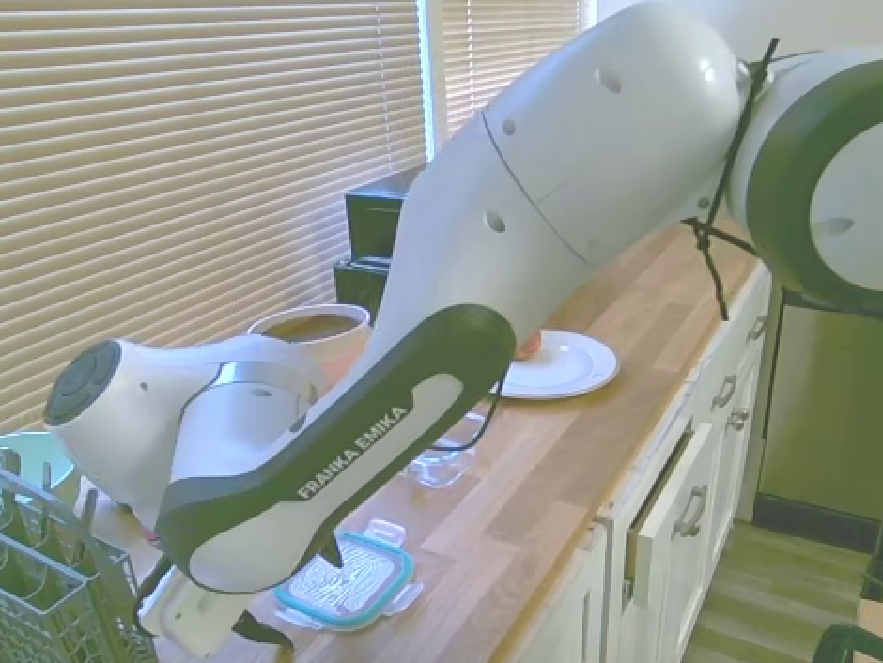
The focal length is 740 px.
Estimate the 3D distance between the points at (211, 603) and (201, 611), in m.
0.01
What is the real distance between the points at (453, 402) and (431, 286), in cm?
6.5
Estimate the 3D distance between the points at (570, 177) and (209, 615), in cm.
46.0
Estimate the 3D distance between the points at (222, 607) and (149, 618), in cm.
6.1
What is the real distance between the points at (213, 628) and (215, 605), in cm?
2.0
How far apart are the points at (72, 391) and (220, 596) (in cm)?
22.3
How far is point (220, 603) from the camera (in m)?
0.62
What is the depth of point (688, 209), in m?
0.39
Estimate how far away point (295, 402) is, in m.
0.50
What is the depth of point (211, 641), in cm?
61.9
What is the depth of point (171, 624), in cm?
58.1
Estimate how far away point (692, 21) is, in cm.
35.0
